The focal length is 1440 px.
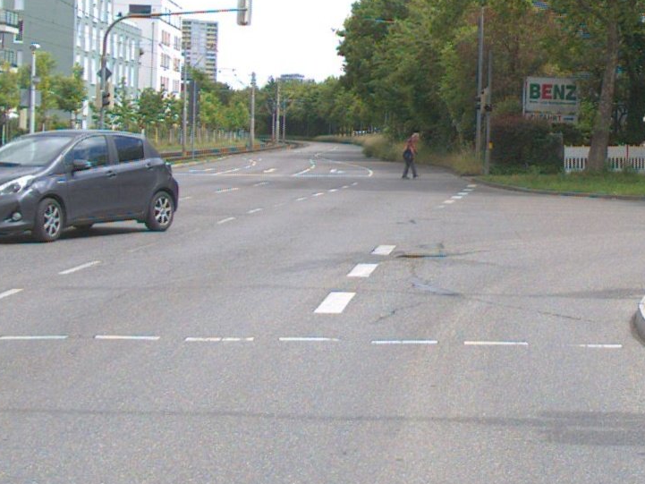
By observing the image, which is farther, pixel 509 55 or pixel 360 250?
pixel 509 55

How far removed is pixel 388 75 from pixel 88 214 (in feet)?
179

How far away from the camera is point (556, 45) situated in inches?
2049

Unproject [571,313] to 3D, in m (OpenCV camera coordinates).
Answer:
(2.25, 0.62, 12.98)

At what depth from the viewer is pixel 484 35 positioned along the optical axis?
5698 centimetres

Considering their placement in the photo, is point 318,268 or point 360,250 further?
point 360,250

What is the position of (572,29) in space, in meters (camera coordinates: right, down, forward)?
(8.52, -6.89, 48.42)

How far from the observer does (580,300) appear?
13.6m

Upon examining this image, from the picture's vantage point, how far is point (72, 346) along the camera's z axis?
10.8 metres

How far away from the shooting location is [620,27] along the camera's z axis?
2117 inches

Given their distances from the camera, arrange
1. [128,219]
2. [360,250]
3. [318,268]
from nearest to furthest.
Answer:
[318,268] < [360,250] < [128,219]

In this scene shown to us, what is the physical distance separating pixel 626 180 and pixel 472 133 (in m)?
18.6

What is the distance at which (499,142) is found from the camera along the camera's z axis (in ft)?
174

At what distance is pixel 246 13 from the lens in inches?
2089

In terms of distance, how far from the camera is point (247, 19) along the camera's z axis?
5310 centimetres

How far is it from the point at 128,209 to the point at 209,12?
31.9m

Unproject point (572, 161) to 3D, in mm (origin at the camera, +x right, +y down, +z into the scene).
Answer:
(8520, -2587, 48805)

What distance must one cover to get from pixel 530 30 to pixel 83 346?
4138cm

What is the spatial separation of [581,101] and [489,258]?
37.5m

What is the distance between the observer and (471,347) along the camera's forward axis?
10.8 metres

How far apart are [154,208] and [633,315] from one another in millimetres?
11099

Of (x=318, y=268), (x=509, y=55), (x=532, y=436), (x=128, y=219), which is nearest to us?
(x=532, y=436)
